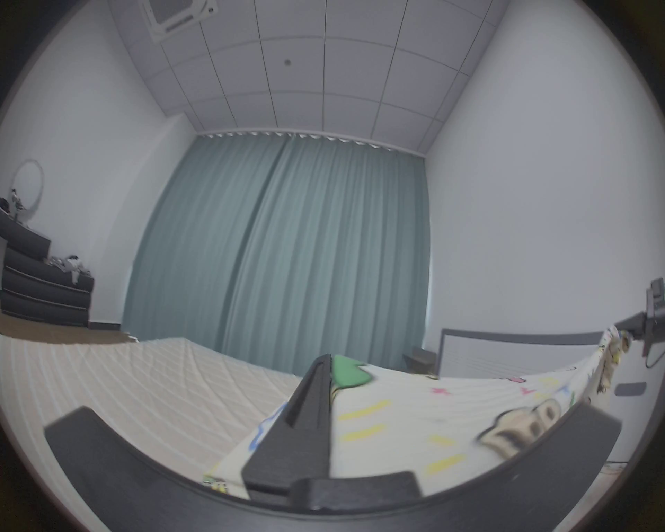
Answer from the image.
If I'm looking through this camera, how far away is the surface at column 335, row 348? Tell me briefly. About 1.41 meters from the camera.
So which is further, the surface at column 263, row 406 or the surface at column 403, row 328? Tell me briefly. The more distant is the surface at column 403, row 328.
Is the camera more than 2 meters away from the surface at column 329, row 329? no
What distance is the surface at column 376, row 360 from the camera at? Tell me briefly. 1.42 meters, roughly.
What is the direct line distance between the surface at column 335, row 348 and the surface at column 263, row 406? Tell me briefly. 0.85 meters or so.
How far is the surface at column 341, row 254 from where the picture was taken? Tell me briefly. The surface at column 341, row 254 sits about 1.61 meters away.
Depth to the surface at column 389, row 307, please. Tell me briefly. Somewhere near 1.55 meters.
